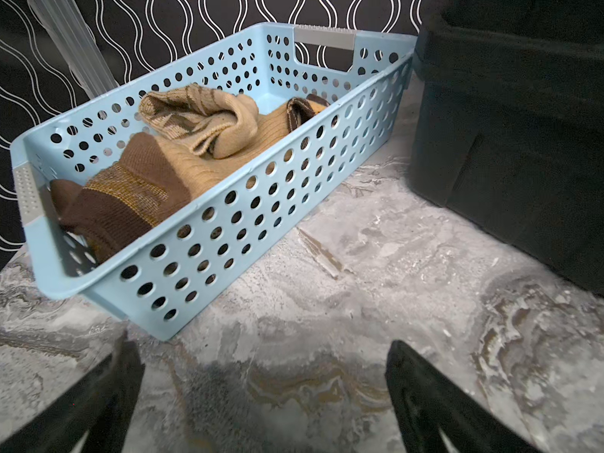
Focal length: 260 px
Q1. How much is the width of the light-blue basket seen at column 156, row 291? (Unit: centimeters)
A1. Maybe 27 cm.

